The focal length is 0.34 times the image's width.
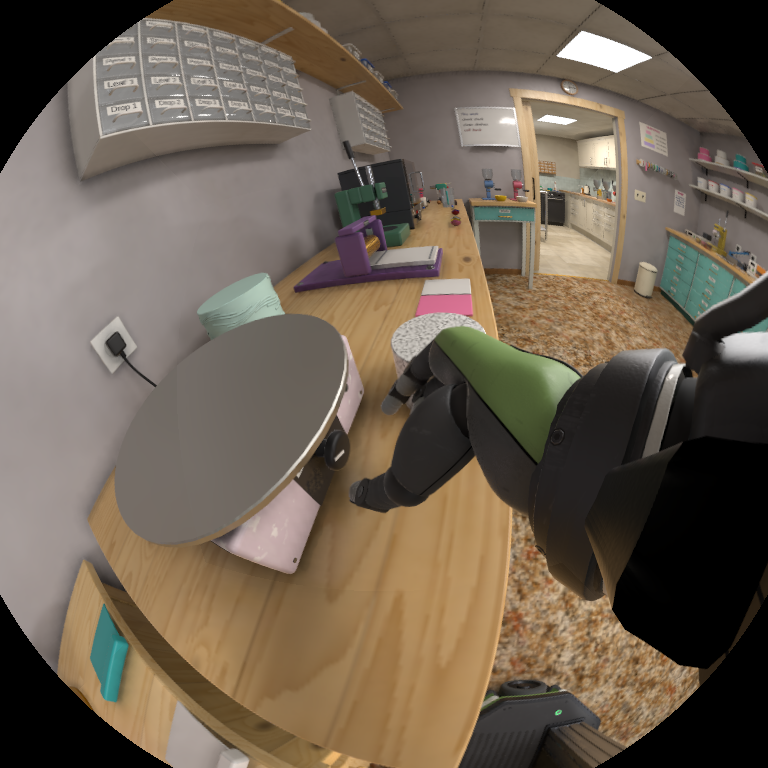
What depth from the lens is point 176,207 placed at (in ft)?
1.310

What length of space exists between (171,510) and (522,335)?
2.050 meters

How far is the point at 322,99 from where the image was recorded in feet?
2.691

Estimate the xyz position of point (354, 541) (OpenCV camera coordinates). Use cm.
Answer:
(-2.5, 13.6, 19.9)

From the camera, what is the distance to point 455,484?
8.71 inches

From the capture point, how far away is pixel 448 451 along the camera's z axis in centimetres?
8.8

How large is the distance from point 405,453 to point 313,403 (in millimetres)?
97

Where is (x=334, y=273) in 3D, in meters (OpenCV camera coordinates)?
(-0.137, -0.306, 0.679)

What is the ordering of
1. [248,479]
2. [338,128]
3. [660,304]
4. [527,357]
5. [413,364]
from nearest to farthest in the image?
[527,357] < [248,479] < [413,364] < [338,128] < [660,304]

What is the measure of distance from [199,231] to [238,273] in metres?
0.186

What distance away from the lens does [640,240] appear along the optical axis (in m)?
1.659

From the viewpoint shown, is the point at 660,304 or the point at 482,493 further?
the point at 660,304

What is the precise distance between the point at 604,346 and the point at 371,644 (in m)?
2.194

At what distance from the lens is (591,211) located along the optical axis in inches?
122.97

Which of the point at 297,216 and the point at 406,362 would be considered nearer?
the point at 406,362

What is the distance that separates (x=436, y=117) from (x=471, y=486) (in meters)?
3.012

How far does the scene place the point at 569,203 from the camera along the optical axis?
12.911ft

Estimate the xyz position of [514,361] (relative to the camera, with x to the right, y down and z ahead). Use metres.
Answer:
(0.039, -0.007, 0.072)

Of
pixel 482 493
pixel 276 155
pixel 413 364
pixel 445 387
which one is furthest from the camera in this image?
pixel 276 155

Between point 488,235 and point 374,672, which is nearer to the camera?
point 374,672

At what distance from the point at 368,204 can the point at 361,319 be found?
2.874ft

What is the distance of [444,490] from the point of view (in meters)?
0.219

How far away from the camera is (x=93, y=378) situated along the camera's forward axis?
0.283 m
